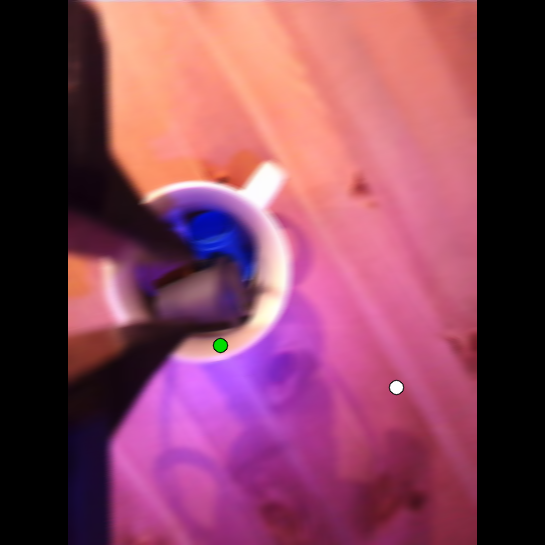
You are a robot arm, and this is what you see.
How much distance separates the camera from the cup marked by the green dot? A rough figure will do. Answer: 7in
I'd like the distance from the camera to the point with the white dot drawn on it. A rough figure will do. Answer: 11in
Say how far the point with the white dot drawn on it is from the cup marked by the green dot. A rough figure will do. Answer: 6in
